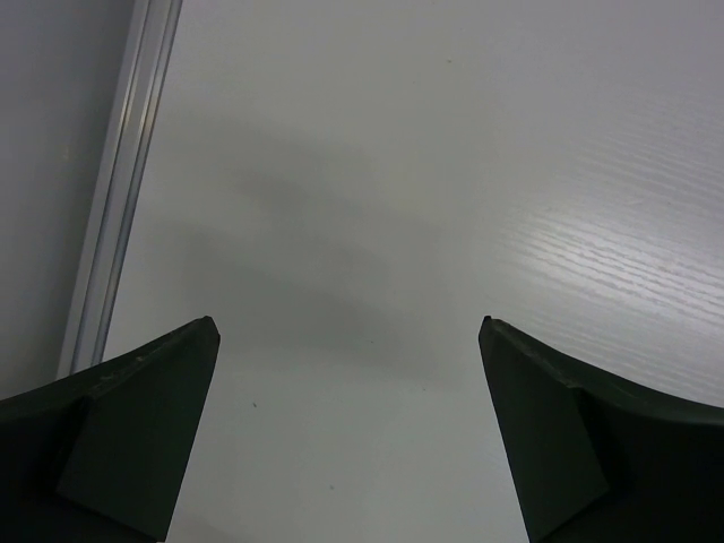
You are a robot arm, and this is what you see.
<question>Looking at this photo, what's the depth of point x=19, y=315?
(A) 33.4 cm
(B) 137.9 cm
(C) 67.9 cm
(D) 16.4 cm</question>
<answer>(A)</answer>
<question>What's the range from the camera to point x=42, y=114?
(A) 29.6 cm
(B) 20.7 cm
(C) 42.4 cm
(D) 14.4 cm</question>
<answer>(A)</answer>
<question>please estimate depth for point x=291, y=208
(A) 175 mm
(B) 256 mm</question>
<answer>(B)</answer>
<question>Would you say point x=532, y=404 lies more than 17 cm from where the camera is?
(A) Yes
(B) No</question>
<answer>(B)</answer>
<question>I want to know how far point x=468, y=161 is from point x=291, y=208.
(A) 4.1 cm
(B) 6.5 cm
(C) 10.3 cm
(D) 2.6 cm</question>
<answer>(C)</answer>
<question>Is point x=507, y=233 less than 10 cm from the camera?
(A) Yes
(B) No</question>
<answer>(B)</answer>
